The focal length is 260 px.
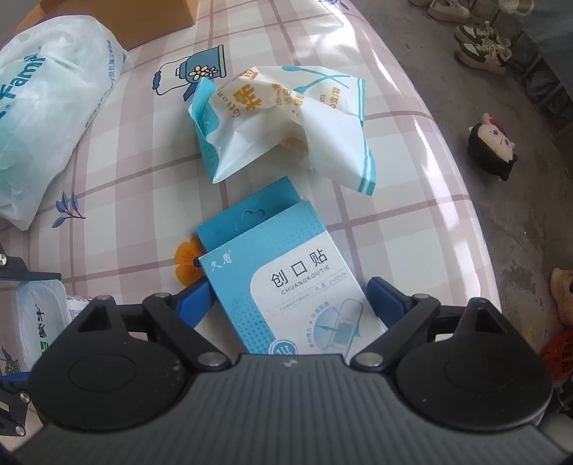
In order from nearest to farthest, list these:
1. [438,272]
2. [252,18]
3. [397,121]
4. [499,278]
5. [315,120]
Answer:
[315,120]
[438,272]
[397,121]
[252,18]
[499,278]

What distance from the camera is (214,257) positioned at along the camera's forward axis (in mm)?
144

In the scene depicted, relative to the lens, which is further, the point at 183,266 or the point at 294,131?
the point at 183,266

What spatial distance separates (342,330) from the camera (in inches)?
5.19

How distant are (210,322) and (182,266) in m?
0.04

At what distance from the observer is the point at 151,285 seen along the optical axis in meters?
0.17

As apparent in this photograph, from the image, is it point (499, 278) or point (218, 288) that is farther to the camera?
point (499, 278)

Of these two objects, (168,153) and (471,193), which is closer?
(168,153)

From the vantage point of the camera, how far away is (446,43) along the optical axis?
0.75m

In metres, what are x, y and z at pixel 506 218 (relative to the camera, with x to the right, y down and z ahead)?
(0.617, -0.002, 0.585)

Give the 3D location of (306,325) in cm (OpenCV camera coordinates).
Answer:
(0.8, 5.6, 13.4)

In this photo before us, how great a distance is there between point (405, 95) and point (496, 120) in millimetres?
795

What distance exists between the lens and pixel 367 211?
167 mm

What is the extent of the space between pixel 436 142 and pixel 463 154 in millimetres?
604

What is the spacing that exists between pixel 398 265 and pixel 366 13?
1.08 metres

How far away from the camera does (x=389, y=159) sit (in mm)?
175

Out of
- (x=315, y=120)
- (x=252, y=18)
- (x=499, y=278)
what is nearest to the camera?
(x=315, y=120)

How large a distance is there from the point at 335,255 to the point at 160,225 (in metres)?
0.12

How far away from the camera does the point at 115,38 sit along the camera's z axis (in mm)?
215

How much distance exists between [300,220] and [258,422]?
0.11 m

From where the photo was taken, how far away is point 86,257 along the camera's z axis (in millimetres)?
172

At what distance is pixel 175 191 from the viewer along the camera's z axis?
180mm

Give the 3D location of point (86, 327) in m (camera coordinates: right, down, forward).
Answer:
(-0.066, 0.035, 0.063)
